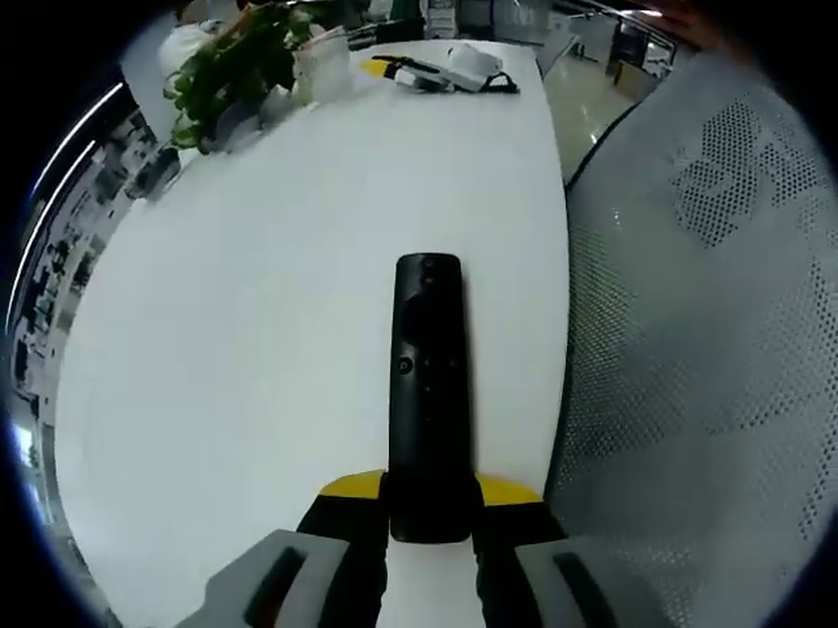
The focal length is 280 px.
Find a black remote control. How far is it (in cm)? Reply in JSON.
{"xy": [432, 484], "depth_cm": 9.9}
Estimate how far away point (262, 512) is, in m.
0.11
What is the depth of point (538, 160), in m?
0.20
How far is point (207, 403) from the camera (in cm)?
13.9
